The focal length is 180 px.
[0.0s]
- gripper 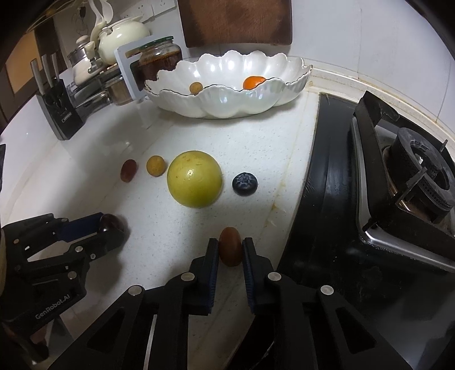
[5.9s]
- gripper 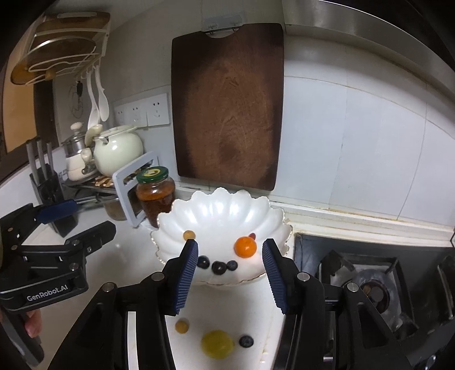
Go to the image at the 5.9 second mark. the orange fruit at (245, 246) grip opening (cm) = 4.6
